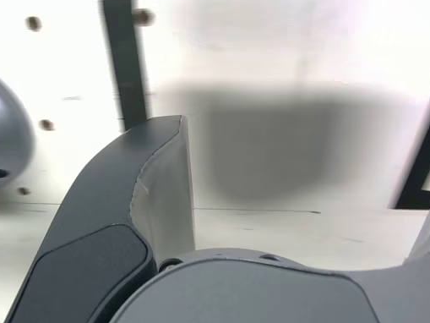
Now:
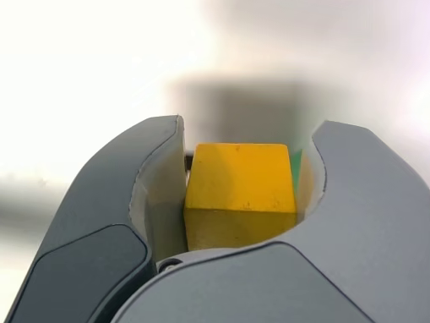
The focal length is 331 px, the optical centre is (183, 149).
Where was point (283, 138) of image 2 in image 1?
out of view
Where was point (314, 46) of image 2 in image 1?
out of view
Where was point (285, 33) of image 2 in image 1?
out of view
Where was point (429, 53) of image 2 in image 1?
out of view
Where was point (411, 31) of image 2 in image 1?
out of view
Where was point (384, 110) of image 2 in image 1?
out of view
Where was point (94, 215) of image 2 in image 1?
on the gripper
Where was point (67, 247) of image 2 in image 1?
on the gripper
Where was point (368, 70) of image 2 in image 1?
out of view
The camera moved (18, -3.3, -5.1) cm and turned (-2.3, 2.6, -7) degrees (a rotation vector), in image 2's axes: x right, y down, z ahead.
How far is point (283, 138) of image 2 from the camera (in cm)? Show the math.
Same point in image 1: out of view, so can't triangulate
Depth by eye ≈ 21.8 cm
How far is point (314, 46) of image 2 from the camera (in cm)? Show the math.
Same point in image 1: out of view, so can't triangulate
Depth by eye ≈ 18.2 cm
